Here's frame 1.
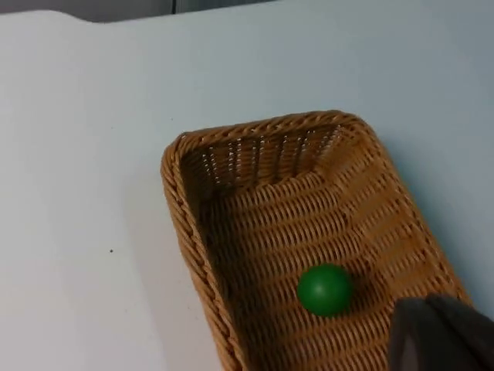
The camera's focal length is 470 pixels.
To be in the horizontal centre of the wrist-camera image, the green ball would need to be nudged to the left.
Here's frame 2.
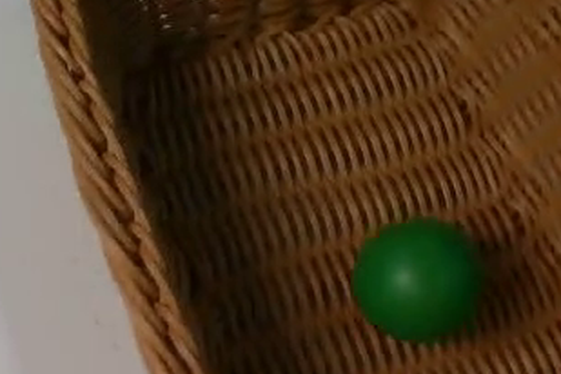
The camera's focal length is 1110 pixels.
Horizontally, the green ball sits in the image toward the right.
